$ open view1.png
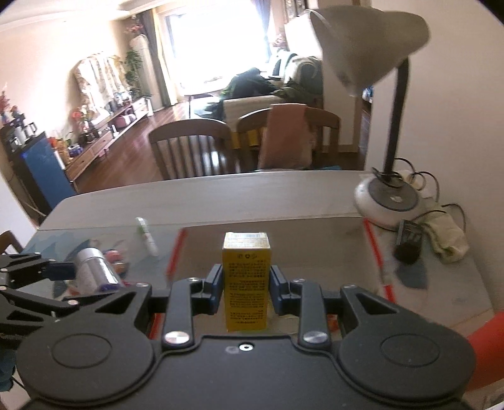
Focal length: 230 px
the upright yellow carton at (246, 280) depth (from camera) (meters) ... 0.13
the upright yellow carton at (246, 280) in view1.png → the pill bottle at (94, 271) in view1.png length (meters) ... 0.13
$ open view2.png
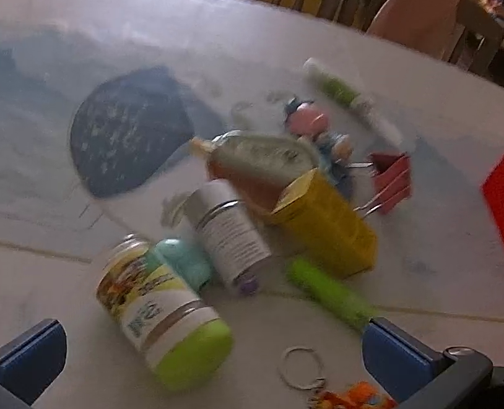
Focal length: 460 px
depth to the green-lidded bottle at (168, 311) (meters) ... 0.22
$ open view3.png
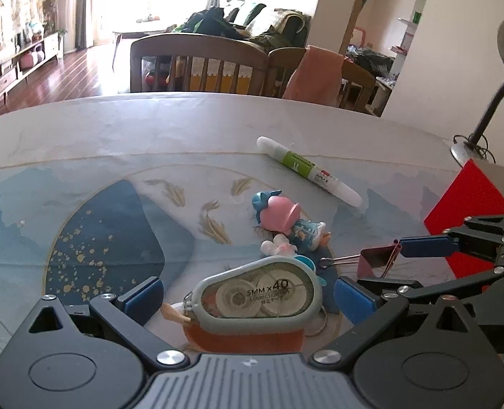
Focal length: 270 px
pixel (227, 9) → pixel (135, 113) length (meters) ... 3.57
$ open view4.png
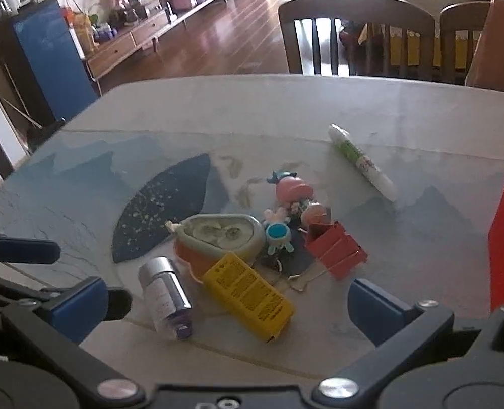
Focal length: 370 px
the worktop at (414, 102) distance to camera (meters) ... 0.49
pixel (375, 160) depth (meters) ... 0.42
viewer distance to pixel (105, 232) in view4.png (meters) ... 0.42
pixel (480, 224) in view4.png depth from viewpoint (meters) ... 0.32
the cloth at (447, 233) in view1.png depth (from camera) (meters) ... 0.35
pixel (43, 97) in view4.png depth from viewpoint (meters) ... 2.03
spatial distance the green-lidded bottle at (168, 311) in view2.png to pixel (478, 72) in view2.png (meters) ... 1.16
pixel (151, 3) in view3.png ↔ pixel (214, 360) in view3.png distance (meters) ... 4.72
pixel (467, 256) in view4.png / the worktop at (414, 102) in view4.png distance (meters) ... 0.27
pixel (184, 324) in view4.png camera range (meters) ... 0.29
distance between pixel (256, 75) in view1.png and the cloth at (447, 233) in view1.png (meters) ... 2.19
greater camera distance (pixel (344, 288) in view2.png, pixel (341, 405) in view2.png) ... pixel (344, 288) in view2.png
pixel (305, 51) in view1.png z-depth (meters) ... 2.02
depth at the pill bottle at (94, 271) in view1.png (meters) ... 0.16
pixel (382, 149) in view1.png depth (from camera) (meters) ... 0.84
